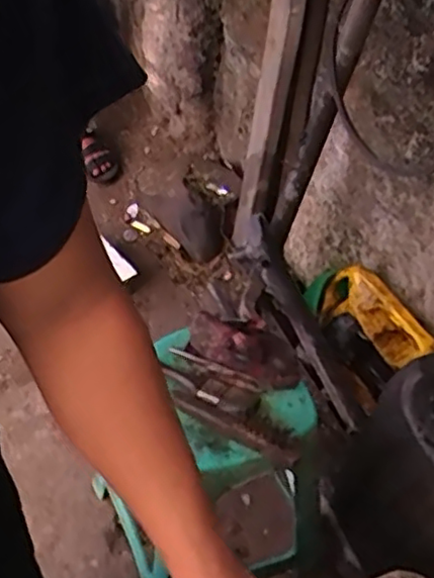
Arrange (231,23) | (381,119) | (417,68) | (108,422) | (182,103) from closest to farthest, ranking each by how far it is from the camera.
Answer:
(108,422) < (417,68) < (381,119) < (231,23) < (182,103)

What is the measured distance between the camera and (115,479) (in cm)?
46.7

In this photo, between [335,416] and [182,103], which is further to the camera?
[182,103]

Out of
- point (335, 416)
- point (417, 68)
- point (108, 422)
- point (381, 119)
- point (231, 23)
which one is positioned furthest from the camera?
point (231, 23)

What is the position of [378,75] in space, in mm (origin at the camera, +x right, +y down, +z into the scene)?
(290, -383, 1177)

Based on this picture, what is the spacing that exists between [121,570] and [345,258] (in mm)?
747

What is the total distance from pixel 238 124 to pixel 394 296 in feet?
2.15

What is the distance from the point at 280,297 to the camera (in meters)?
1.56

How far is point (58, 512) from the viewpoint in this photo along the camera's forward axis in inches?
52.04

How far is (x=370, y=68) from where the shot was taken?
3.916 ft

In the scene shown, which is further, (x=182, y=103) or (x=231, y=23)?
(x=182, y=103)

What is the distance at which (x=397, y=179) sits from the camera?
1235 millimetres

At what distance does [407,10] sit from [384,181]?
1.049ft

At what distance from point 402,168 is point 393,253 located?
6.84 inches

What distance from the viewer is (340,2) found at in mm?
1197

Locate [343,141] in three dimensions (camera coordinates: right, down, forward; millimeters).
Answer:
(259, -302, 1357)

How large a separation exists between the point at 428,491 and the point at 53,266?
27.93 inches

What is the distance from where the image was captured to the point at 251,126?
160.5cm

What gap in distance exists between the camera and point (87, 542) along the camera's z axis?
4.280 feet

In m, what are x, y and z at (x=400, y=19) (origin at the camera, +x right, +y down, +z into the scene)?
(0.304, -0.447, 1.084)

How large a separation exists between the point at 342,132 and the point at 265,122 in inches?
9.90

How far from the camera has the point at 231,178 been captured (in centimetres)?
175.8
